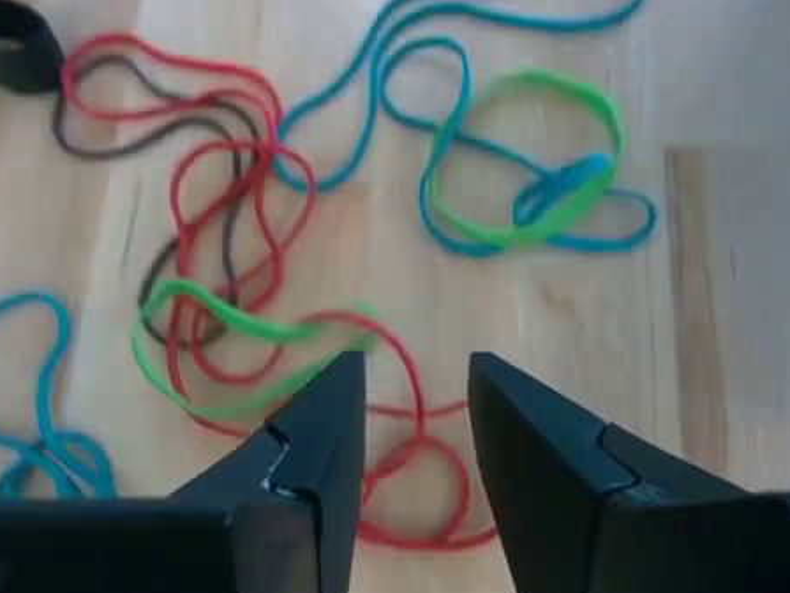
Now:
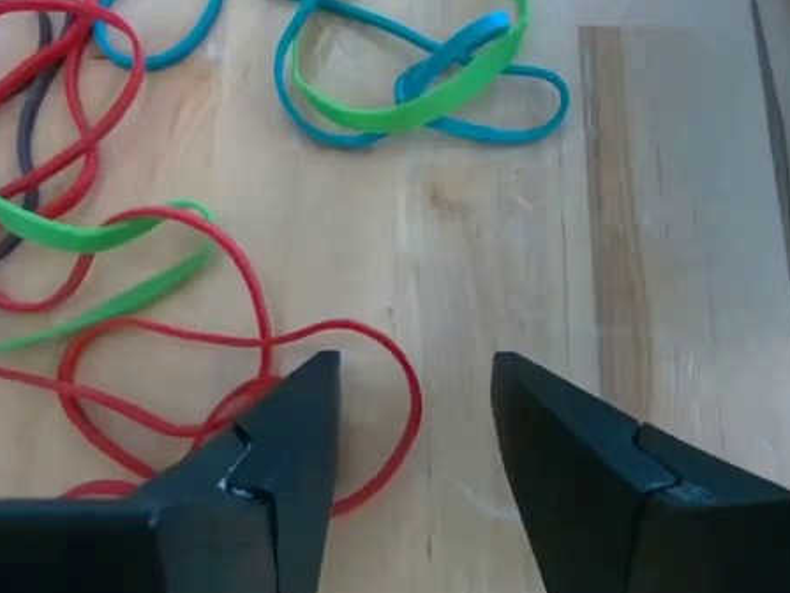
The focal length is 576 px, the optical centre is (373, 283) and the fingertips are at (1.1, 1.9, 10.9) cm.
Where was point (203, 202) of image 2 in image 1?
[364, 300]
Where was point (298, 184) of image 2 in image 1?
[437, 283]
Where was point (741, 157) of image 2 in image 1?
out of view
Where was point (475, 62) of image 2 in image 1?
[580, 190]
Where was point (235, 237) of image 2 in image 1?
[390, 327]
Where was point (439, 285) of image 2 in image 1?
[551, 366]
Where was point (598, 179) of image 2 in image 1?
[680, 277]
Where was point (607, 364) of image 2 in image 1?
[687, 426]
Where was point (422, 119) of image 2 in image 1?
[537, 236]
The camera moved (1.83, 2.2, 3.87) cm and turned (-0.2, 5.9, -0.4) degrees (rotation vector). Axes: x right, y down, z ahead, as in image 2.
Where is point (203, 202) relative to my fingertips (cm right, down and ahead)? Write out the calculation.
Match in image 1: (364, 300)
Lens distortion: small
With the camera's turn undone = (364, 300) rotated by (0.2, -5.9, 0.4) degrees = (304, 298)
Shift in x = 304 − 203 = 101 px
Pixels from centre = 304 − 373 = -69 px
Depth = (focal length × move right − pixels from centre × move ahead) / shift = (576 × 1.83 − (-69) × 3.87) / 101 = (1054.08 − (-267.03)) / 101 = 1321.11 / 101 = 13.1 cm
Right of the camera = (x − centre x) × depth / focal length = (203 − 373) × 13.1 / 576 = -3.9 cm
Down from the camera = (y − centre y) × depth / focal length = (202 − 283) × 13.1 / 576 = -1.8 cm
From the fingertips = (right, down, depth) − fingertips = (-3.9, -1.8, 13.1) − (1.1, 1.9, 10.9) = (-5.0, -3.7, 2.2) cm
Would the fingertips close on that exact spot? no
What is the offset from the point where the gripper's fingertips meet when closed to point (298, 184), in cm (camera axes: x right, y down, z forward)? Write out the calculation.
Match in image 1: (437, 283)
Lens distortion: small
With the camera's turn undone = (437, 283) rotated by (0.2, -5.9, 0.4) degrees = (377, 281)
Shift in y = 281 − 184 = 97 px
Pixels from centre = 281 − 283 = -2 px
Depth = (focal length × move down − pixels from centre × move ahead) / shift = (576 × 2.2 − (-2) × 3.87) / 97 = (1267.2 − (-7.74)) / 97 = 1274.94 / 97 = 13.1 cm
Right of the camera = (x − centre x) × depth / focal length = (298 − 373) × 13.1 / 576 = -1.7 cm
Down from the camera = (y − centre y) × depth / focal length = (184 − 283) × 13.1 / 576 = -2.3 cm
From the fingertips = (right, down, depth) − fingertips = (-1.7, -2.3, 13.1) − (1.1, 1.9, 10.9) = (-2.8, -4.2, 2.2) cm
Would the fingertips close on that exact spot? no
